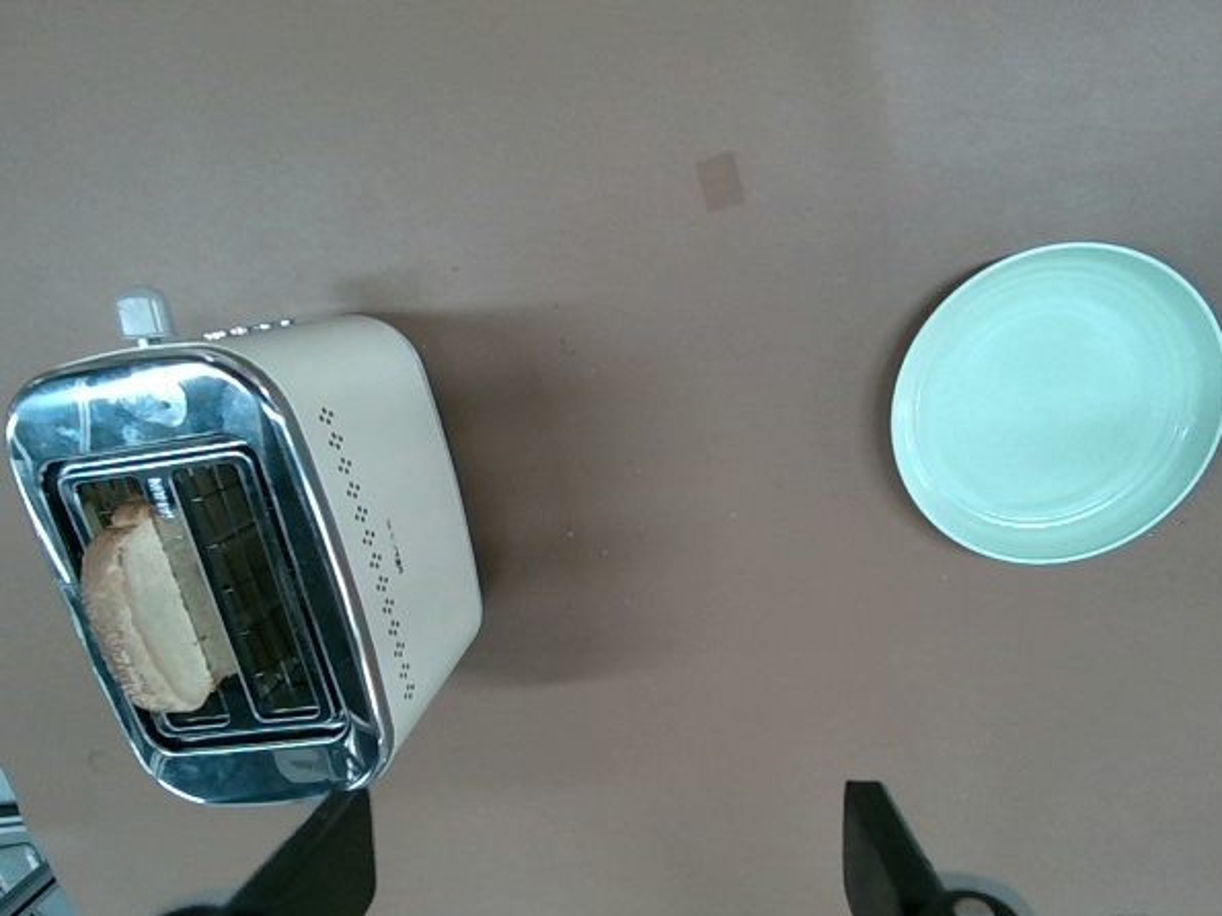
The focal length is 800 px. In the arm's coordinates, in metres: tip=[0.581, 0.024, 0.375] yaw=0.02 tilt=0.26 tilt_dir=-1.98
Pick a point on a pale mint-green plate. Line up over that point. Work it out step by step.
Pale mint-green plate: at (1060, 391)
Going straight down, the gripper lands at: (710, 408)
Offset right in the picture ≈ 0.219 m
Offset up in the picture ≈ 0.013 m
Picture right, in the arm's axes = (cos(yaw), sin(yaw)) = (cos(0.02), sin(0.02)) = (1.000, 0.020)
Picture up, in the arm's axes = (-sin(yaw), cos(yaw)) = (-0.020, 1.000)
Move = offset right × picture right + offset up × picture up = 0.219 × (1.000, 0.020) + 0.013 × (-0.020, 1.000) = (0.219, 0.017) m
Target = tip + move = (0.581, 0.024) + (0.219, 0.017) = (0.800, 0.041) m
Distance to move = √(0.219² + 0.017²) = 0.220 m
Lined up before the move (within 0.02 m)? 0.220 ≥ 0.02, so no
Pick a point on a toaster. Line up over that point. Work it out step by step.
Toaster: at (290, 440)
Going straight down, the gripper lands at: (710, 408)
Offset right in the picture ≈ -0.186 m
Offset up in the picture ≈ 0.025 m (measured parallel to the ground, though from here the point appears below the landing spot)
Picture right, in the arm's axes = (cos(yaw), sin(yaw)) = (cos(0.02), sin(0.02)) = (1.000, 0.020)
Picture up, in the arm's axes = (-sin(yaw), cos(yaw)) = (-0.020, 1.000)
Move = offset right × picture right + offset up × picture up = -0.186 × (1.000, 0.020) + 0.025 × (-0.020, 1.000) = (-0.186, 0.021) m
Target = tip + move = (0.581, 0.024) + (-0.186, 0.021) = (0.395, 0.045) m
Distance to move = √((-0.186)² + 0.021²) = 0.187 m
Lined up before the move (within 0.02 m)? 0.187 ≥ 0.02, so no
